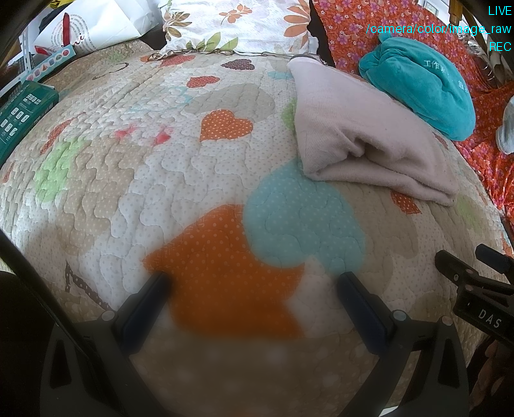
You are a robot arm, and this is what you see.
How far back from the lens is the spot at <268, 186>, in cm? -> 14.0 cm
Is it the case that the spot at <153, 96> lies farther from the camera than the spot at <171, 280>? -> yes
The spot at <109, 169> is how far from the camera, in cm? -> 13.5 cm
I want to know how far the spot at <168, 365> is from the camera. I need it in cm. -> 8.0 cm
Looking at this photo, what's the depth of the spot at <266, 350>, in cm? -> 9.0 cm
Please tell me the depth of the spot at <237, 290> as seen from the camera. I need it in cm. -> 10.3 cm
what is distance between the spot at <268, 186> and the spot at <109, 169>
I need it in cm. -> 13.7 cm
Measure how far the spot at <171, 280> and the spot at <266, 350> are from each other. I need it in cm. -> 6.7 cm
